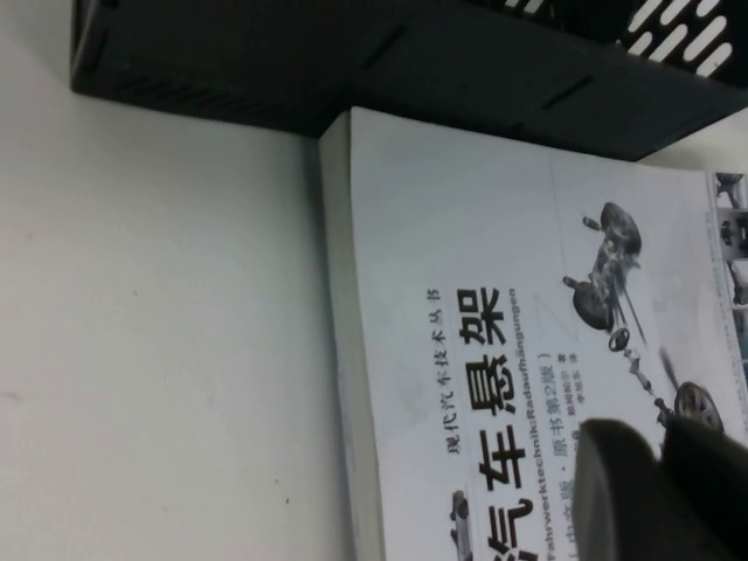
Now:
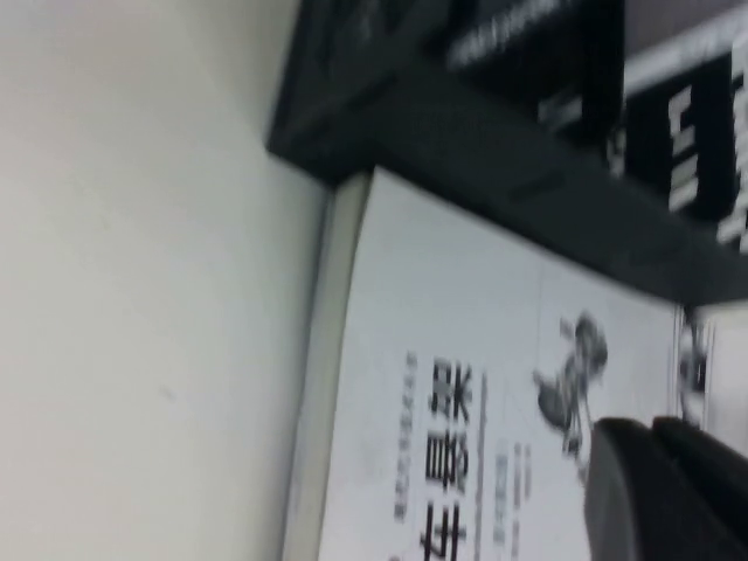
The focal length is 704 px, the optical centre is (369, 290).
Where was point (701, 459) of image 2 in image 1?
on the gripper
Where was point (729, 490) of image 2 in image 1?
on the gripper
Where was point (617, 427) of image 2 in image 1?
on the gripper
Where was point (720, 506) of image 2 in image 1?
on the gripper
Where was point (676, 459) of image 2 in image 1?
on the gripper
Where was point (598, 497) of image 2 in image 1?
on the gripper
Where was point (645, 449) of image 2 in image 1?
on the gripper
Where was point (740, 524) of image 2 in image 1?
on the gripper
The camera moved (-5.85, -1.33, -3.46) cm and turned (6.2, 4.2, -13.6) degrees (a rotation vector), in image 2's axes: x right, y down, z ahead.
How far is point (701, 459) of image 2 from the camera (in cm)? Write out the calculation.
Match in image 1: it moves with the camera, so can't triangulate
Estimated depth ≈ 9.5 cm
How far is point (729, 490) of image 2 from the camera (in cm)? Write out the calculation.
Match in image 1: it moves with the camera, so can't triangulate
Estimated depth ≈ 8.8 cm
